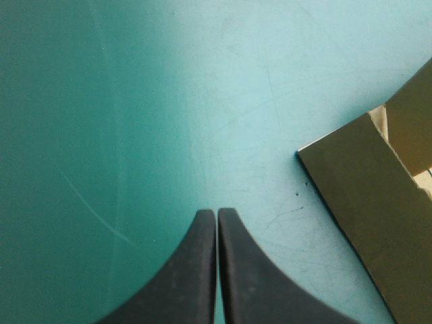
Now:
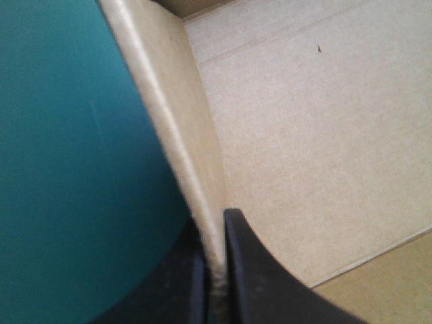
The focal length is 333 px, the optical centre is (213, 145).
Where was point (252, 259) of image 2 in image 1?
on the gripper
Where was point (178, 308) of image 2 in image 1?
on the gripper
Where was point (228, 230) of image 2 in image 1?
on the gripper
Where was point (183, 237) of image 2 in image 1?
on the gripper
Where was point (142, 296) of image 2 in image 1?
on the gripper
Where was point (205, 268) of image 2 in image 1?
on the gripper
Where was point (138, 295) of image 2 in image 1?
on the gripper
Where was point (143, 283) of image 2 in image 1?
on the gripper
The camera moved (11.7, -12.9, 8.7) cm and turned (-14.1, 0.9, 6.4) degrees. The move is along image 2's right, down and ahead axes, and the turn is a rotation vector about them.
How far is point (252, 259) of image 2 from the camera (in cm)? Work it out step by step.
Match in image 1: it moves with the camera, so can't triangulate
Depth by eye ~ 8.2 cm
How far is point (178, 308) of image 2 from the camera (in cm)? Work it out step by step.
Match in image 1: it moves with the camera, so can't triangulate
Depth by eye ~ 6.3 cm
